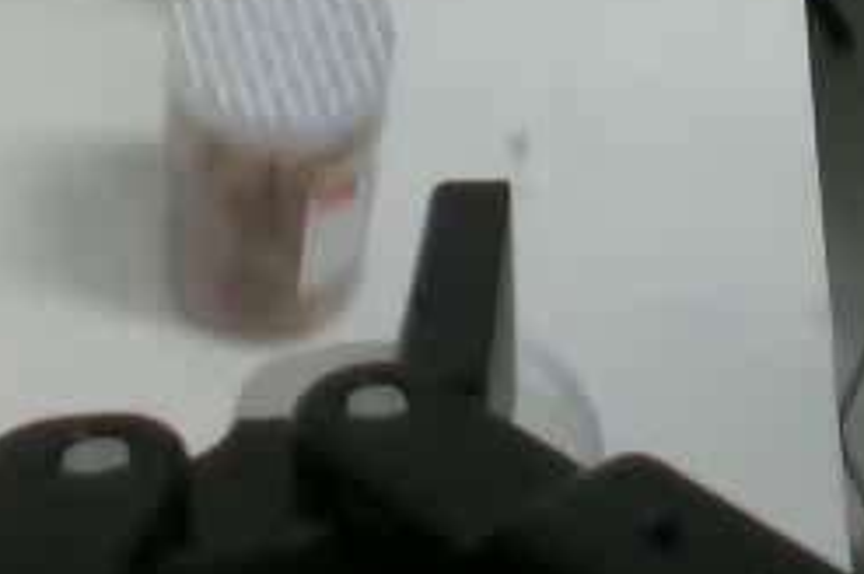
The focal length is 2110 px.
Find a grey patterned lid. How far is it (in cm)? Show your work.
Pixel: (278, 29)
Opposite edges: (169, 42), (390, 42)
Span in the image = 390 − 169 = 221 px
Real span ≈ 6.1 cm
Distance = focal length × real span / span in the image = 2110 × 6.1 / 221 = 58.2 cm
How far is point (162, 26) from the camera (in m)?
0.739
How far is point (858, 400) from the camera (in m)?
1.340
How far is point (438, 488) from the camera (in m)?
0.130
